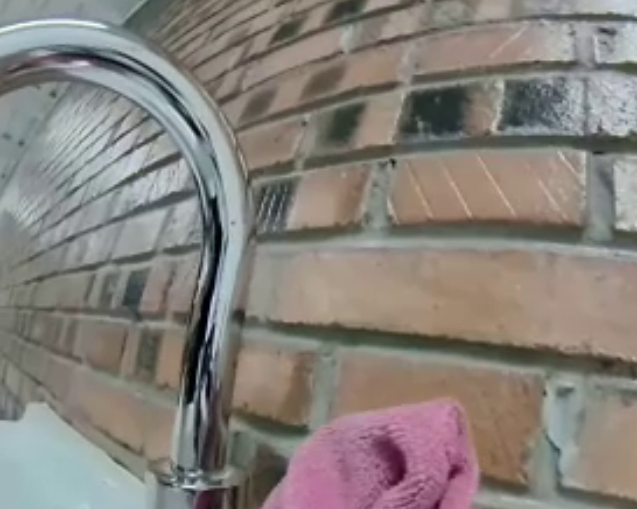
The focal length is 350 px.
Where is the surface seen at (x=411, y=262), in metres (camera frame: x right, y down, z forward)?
(0.049, 0.003, 0.190)

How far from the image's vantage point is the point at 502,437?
0.123 meters

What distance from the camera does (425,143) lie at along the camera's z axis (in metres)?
0.221

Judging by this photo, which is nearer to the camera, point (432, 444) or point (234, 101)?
point (432, 444)

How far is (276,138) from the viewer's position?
317 millimetres

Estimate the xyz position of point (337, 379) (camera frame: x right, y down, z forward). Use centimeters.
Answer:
(0.8, 6.7, 18.7)

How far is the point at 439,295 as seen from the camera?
0.563 ft

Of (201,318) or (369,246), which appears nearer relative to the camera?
(201,318)

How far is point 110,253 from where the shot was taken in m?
0.452

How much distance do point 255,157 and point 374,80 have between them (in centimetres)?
11.4

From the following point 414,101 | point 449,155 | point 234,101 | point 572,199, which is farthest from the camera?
point 234,101

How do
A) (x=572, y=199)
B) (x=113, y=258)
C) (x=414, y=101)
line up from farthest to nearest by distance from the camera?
(x=113, y=258) > (x=414, y=101) > (x=572, y=199)

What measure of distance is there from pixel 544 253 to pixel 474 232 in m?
0.038

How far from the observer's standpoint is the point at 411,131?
23.3 cm

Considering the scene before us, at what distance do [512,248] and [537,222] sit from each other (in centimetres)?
1.9

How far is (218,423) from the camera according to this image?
0.137 metres

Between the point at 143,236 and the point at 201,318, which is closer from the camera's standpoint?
the point at 201,318

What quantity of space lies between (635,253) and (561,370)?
0.221 ft

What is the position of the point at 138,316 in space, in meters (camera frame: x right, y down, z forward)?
(-0.178, 0.051, 0.349)

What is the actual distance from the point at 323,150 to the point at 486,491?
24.6cm

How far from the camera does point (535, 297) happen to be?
0.143 m

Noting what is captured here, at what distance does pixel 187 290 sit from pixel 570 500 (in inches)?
12.13

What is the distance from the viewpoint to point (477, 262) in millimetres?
168
